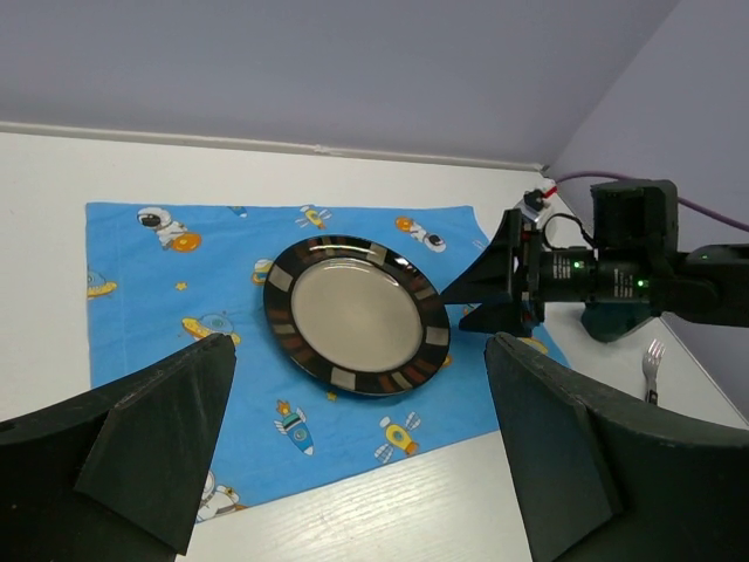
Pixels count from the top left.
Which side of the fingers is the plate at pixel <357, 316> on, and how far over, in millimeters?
17 mm to the left
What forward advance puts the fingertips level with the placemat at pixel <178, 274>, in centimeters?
Roughly 23.7 cm
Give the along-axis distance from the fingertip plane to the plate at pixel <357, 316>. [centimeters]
Roughly 22.9 cm
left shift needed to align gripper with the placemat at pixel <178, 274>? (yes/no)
Yes
